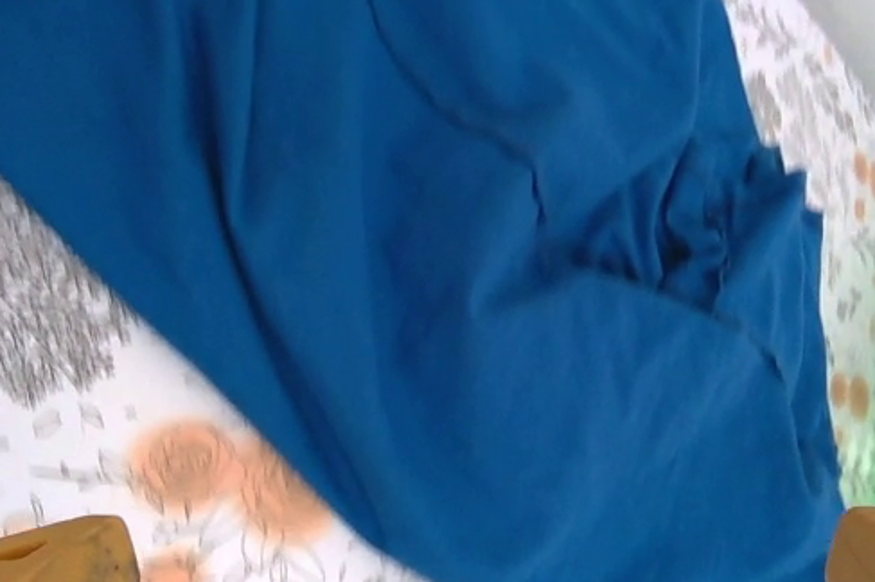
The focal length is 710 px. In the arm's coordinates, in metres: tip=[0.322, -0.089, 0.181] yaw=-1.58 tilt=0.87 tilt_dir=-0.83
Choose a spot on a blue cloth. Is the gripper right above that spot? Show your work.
Blue cloth: at (392, 123)
Spot straight below the gripper: (131, 443)
Offset right in the picture ≈ 0.094 m
Offset up in the picture ≈ 0.122 m
Picture right, in the arm's axes = (cos(yaw), sin(yaw)) = (cos(-1.58), sin(-1.58)) = (-0.009, -1.000)
Picture up, in the arm's axes = (-sin(yaw), cos(yaw)) = (1.000, -0.009)
Move = offset right * picture right + offset up * picture up = 0.094 * (-0.009, -1.000) + 0.122 * (1.000, -0.009) = (0.121, -0.095) m
Target = tip + move = (0.322, -0.089) + (0.121, -0.095) = (0.443, -0.184) m
Distance to move = sqrt(0.121^2 + (-0.095)^2) = 0.154 m
Lined up (within 0.02 m)? 0.154 >= 0.02, so no
